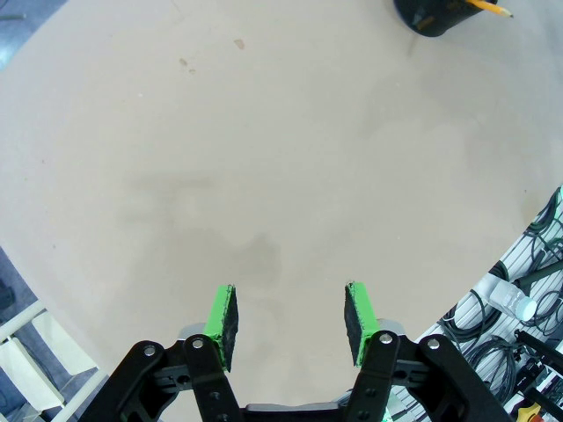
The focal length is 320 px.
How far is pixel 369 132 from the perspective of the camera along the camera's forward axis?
31.7 centimetres

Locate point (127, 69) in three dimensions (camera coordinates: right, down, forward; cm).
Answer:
(-15.7, -14.9, 27.5)

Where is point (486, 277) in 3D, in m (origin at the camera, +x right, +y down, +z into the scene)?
(0.401, 0.120, 0.524)

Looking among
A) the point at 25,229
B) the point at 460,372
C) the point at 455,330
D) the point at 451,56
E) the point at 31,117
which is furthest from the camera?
the point at 455,330

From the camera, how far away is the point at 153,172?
29.9cm

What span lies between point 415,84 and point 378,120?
0.065 metres

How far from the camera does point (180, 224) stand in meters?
0.311

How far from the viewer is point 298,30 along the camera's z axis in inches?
11.37

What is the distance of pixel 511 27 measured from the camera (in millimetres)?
312

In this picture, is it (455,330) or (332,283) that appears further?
(455,330)

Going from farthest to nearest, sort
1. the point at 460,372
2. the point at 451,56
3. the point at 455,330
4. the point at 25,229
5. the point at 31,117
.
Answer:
the point at 455,330 > the point at 451,56 > the point at 25,229 > the point at 31,117 > the point at 460,372

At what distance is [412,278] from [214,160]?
262 millimetres

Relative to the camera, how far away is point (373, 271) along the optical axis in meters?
0.346

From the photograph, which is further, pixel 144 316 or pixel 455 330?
pixel 455 330

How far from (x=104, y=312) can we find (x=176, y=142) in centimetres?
21.1

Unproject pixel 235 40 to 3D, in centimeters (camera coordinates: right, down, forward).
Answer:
(-4.6, -17.5, 28.4)

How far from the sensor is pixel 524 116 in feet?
1.105

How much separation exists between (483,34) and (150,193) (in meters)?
0.452

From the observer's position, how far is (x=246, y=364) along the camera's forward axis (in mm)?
350

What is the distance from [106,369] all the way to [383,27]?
0.527 meters

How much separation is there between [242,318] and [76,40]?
14.38 inches

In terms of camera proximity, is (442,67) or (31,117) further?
(442,67)

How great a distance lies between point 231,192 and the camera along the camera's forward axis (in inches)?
12.29
